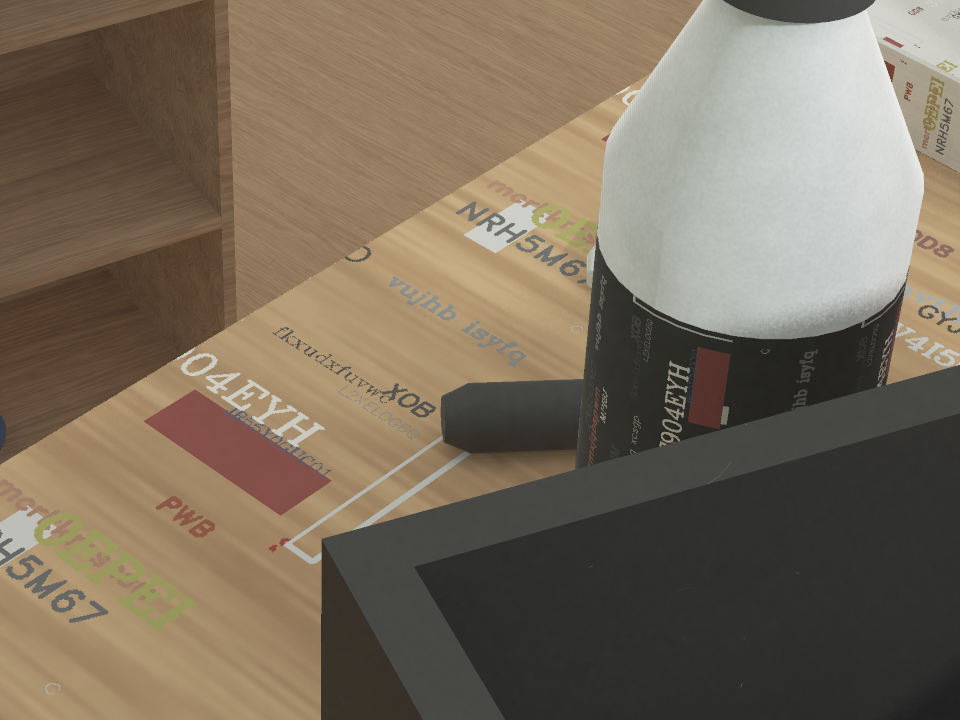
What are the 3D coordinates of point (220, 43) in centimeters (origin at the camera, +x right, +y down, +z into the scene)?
(-18.6, -22.6, 168.4)

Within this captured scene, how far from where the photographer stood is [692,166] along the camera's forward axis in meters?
0.398

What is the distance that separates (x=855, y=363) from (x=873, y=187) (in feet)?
0.116

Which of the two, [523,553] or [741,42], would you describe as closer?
[523,553]

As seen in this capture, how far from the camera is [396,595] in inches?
10.20

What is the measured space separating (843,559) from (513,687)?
0.046 m

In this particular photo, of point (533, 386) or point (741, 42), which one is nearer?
point (741, 42)

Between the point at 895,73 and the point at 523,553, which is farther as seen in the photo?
the point at 895,73

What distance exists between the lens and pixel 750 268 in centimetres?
39.9

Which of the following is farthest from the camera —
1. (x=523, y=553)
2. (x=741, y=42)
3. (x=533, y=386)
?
(x=533, y=386)

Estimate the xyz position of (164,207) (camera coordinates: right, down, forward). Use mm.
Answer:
(-239, -116, 1785)

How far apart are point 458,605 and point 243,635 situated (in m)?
0.224

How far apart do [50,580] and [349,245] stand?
5.323 ft

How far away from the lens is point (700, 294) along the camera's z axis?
40.5cm

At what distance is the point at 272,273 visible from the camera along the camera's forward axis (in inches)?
81.70

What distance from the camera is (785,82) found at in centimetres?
39.0

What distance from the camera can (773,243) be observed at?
39.7cm

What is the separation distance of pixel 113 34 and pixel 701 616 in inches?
63.93

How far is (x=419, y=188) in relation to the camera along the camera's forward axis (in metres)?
2.185

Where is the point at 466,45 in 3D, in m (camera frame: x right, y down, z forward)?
(-0.014, -0.318, 2.382)

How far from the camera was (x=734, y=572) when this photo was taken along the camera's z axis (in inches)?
11.33

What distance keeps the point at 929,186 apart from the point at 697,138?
24.1 centimetres

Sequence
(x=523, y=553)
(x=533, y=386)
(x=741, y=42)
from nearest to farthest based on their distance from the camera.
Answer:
(x=523, y=553) < (x=741, y=42) < (x=533, y=386)
